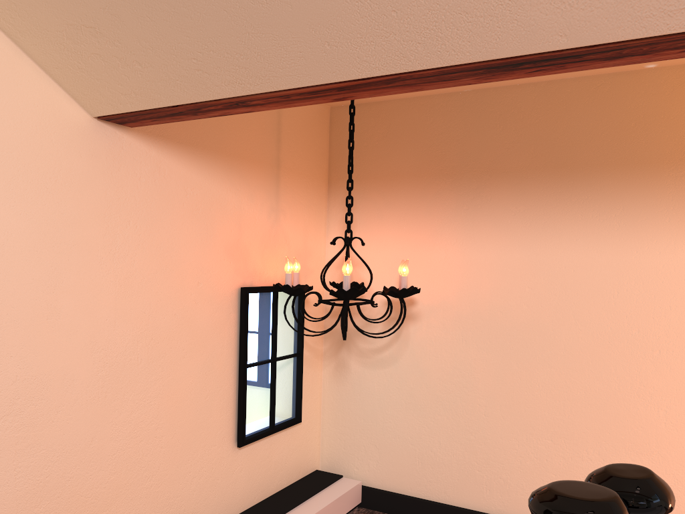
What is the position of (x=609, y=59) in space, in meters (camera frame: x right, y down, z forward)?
(0.51, -0.42, 1.14)

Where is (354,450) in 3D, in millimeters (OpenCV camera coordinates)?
(57, 821, 2864)

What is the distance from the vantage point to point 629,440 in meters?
2.28

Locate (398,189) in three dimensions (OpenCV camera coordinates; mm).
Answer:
(256, -419, 2712)

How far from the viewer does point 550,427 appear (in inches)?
95.3

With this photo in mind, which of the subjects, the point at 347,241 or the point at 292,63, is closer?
the point at 292,63

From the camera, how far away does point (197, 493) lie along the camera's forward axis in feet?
7.18

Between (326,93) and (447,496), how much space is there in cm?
195

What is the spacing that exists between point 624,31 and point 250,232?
5.27 ft

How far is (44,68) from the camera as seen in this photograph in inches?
61.8

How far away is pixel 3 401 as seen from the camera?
1512 mm

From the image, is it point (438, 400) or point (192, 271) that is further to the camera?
point (438, 400)

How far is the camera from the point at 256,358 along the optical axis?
244 centimetres

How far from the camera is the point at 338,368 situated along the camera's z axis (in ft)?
9.44

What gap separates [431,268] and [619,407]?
932mm

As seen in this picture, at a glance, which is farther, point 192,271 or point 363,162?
point 363,162

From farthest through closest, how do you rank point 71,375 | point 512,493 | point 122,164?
1. point 512,493
2. point 122,164
3. point 71,375

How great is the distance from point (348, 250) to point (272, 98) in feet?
3.08

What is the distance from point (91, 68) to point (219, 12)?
18.5 inches

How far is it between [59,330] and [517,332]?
1.72 metres

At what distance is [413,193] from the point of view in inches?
105

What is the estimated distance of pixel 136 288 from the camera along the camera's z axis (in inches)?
73.7

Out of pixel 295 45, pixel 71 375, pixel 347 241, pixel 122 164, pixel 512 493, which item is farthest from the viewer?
pixel 512 493
